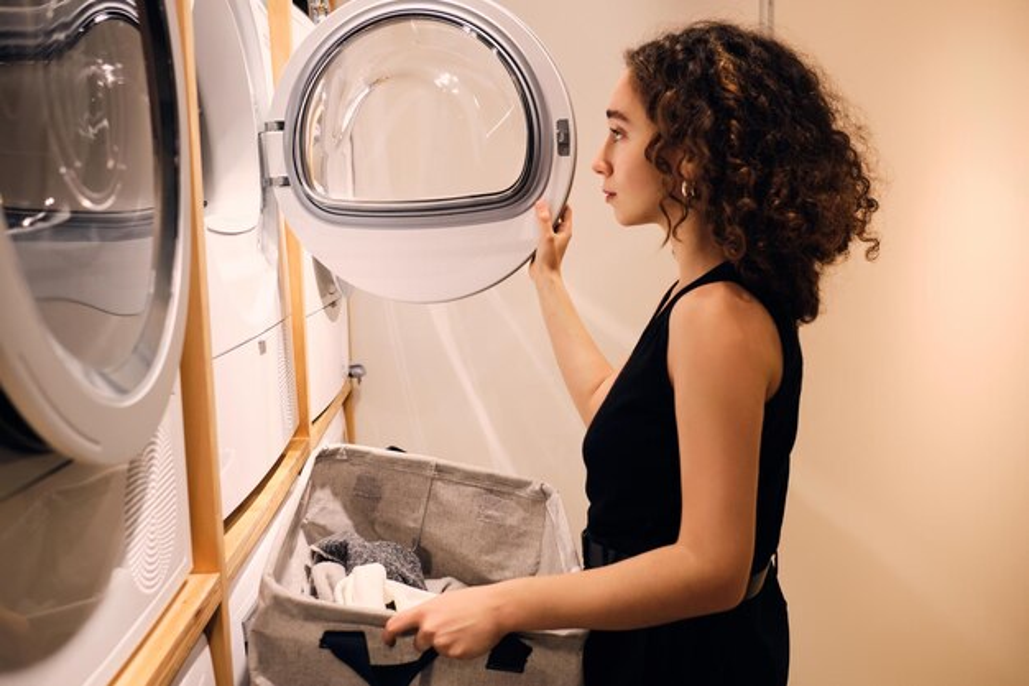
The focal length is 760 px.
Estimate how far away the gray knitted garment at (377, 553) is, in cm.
122.8
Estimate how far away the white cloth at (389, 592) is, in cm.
111.7
